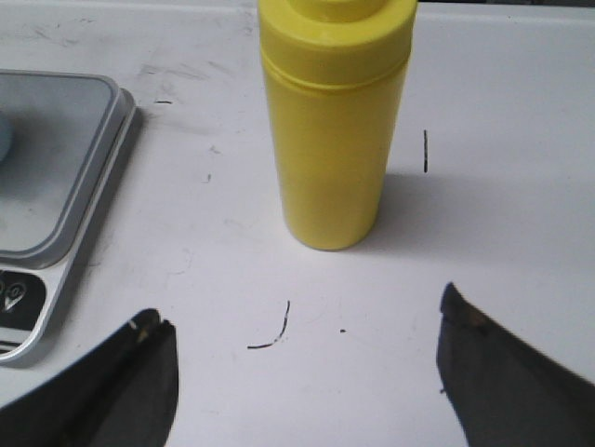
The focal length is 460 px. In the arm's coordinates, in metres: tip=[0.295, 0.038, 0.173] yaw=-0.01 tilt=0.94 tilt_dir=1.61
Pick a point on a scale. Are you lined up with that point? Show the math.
Scale: at (75, 123)
Spot straight below the gripper: (328, 429)
Error right in the image ≈ -0.159 m
Error up in the image ≈ 0.186 m
Image right, in the arm's axes = (cos(yaw), sin(yaw)) = (cos(-0.01), sin(-0.01)) = (1.000, -0.010)
Image up, in the arm's axes = (-sin(yaw), cos(yaw)) = (0.010, 1.000)
Move = error right * image right + error up * image up = -0.159 * (1.000, -0.010) + 0.186 * (0.010, 1.000) = (-0.157, 0.188) m
Goal = tip + move = (0.295, 0.038) + (-0.157, 0.188) = (0.138, 0.226) m
Distance to move = sqrt((-0.157)^2 + 0.188^2) = 0.245 m
Lined up (within 0.02 m)? 0.245 >= 0.02, so no
